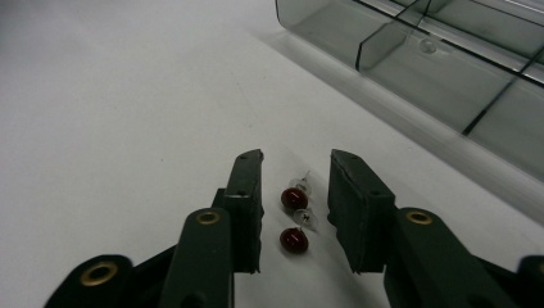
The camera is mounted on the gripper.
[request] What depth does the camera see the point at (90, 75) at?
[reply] 179mm
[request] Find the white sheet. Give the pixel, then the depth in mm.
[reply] (116, 96), 165mm
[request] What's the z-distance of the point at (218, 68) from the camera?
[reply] 169mm
